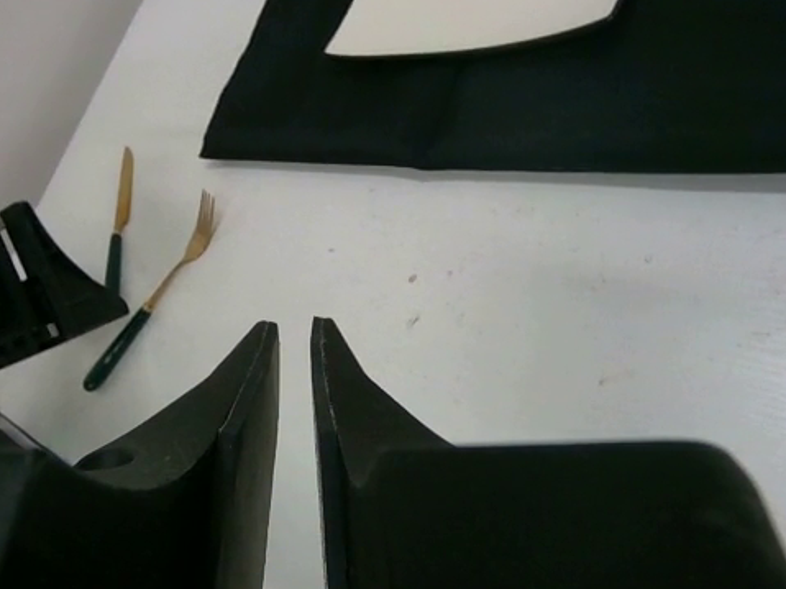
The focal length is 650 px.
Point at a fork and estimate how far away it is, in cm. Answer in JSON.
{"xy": [207, 210], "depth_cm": 53.1}
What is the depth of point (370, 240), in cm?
42.0
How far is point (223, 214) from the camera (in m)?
0.52
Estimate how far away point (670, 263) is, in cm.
30.3
